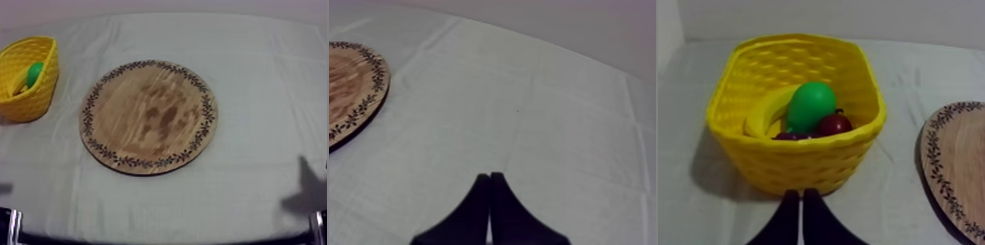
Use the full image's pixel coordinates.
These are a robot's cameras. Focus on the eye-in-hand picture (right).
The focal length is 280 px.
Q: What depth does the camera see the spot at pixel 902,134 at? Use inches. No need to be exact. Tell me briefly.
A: Around 16 inches.
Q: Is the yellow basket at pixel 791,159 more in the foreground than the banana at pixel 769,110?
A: yes
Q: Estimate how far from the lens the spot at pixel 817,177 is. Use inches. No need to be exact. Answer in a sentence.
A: It's 11 inches away.
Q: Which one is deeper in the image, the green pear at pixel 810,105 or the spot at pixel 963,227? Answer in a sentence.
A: The green pear at pixel 810,105 is further.
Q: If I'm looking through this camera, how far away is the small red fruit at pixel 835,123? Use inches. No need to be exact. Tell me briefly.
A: About 14 inches.
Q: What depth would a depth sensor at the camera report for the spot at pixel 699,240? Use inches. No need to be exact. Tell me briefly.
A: 10 inches from the camera.
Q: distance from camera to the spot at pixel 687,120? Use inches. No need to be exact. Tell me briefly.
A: About 16 inches from the camera.
